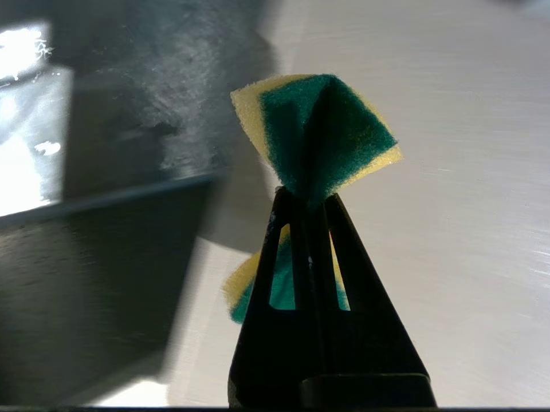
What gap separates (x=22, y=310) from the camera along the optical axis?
0.855ft

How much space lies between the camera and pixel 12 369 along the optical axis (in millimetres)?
225

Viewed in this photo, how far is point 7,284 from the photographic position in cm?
27.8

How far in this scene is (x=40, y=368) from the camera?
0.227m

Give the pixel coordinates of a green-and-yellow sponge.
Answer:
[319, 126]
